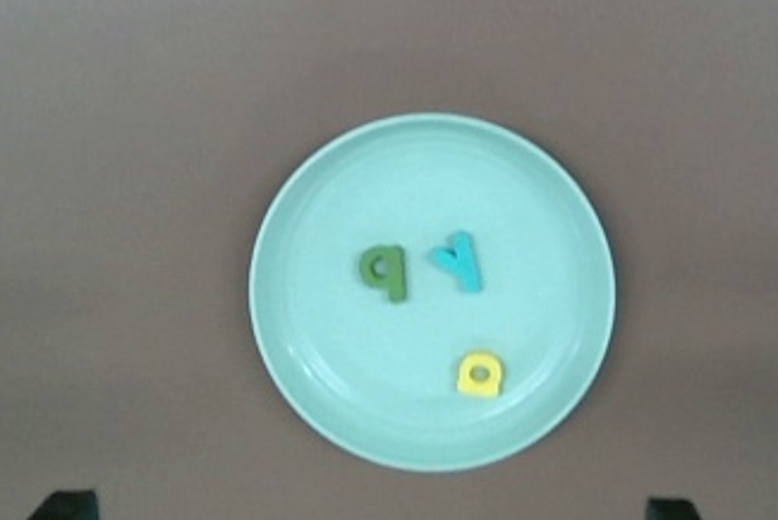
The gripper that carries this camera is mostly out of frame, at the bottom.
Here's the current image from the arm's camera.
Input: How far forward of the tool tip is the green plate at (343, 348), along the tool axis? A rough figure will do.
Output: 14 inches.
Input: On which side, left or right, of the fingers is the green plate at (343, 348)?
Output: Left.
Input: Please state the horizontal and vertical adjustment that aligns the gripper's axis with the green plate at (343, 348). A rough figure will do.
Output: 2 inches to the left, then 3 inches down.
